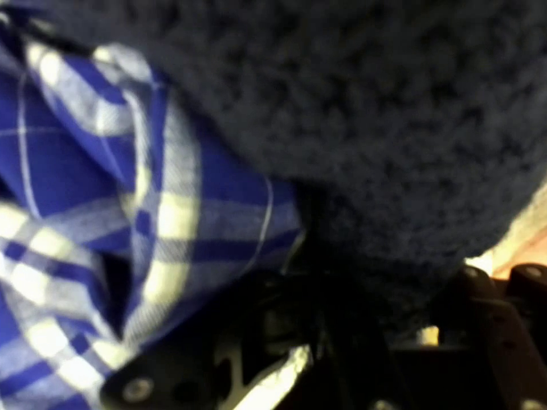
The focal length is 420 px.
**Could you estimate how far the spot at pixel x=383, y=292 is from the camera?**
128 millimeters

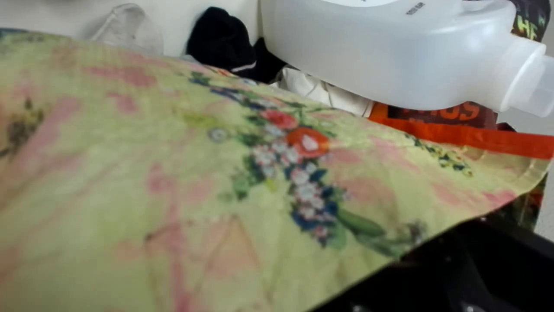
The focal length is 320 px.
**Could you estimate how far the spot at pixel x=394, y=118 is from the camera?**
329 millimeters

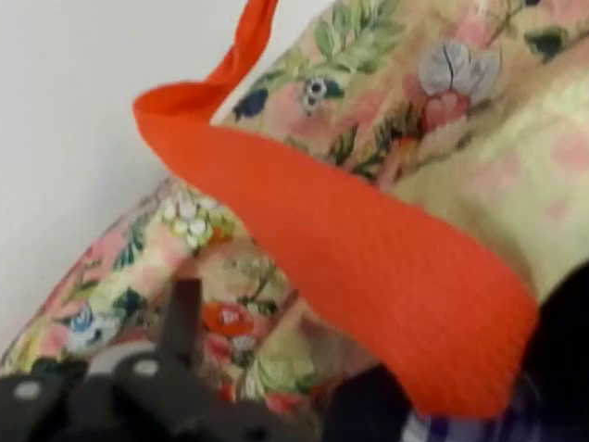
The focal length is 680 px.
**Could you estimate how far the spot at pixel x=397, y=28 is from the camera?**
205 millimeters

